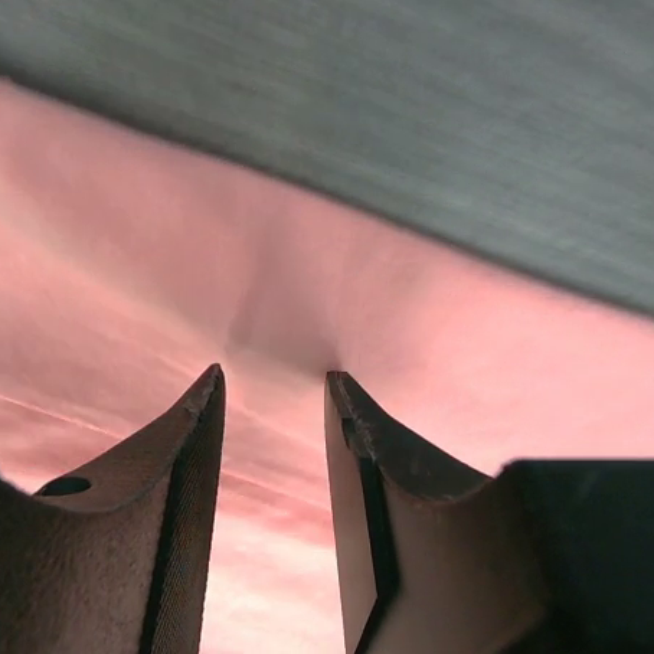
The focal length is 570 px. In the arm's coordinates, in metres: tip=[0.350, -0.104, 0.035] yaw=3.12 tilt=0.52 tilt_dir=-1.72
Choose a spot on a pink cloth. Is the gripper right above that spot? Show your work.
Pink cloth: at (56, 264)
Spot straight below the gripper: (274, 352)
Gap right in the image ≈ -0.059 m
Gap up in the image ≈ 0.028 m
Image right, in the arm's axes = (cos(yaw), sin(yaw)) = (cos(3.12), sin(3.12)) = (-1.000, 0.022)
Image up, in the arm's axes = (-sin(yaw), cos(yaw)) = (-0.022, -1.000)
Move = gap right * image right + gap up * image up = -0.059 * (-1.000, 0.022) + 0.028 * (-0.022, -1.000) = (0.058, -0.029) m
Goal = tip + move = (0.350, -0.104) + (0.058, -0.029) = (0.408, -0.133) m
Distance to move = sqrt(0.058^2 + (-0.029)^2) = 0.065 m
Lined up (within 0.02 m)? 0.065 >= 0.02, so no
